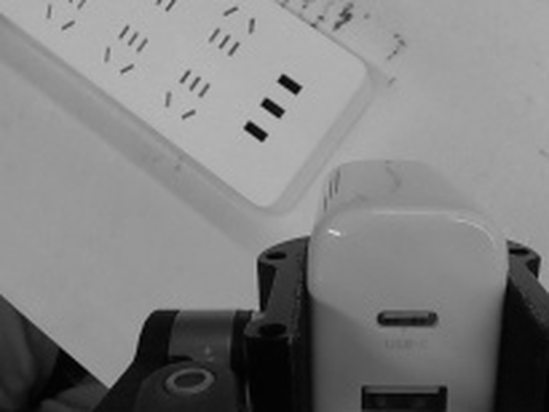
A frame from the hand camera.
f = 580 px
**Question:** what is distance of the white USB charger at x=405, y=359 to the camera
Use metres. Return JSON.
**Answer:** {"result_m": 0.088}

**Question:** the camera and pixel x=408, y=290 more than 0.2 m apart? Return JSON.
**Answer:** {"result": false}

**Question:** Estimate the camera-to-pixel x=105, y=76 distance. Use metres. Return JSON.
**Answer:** {"result_m": 0.313}

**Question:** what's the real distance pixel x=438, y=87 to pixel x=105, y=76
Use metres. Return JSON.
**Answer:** {"result_m": 0.170}

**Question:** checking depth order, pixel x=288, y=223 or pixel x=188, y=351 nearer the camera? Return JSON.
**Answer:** {"result": "pixel x=188, y=351"}

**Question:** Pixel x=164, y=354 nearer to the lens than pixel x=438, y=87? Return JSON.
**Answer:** {"result": true}

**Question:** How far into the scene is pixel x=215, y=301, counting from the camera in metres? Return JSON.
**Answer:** {"result_m": 0.314}

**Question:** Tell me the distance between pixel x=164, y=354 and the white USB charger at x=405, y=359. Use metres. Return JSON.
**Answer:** {"result_m": 0.037}

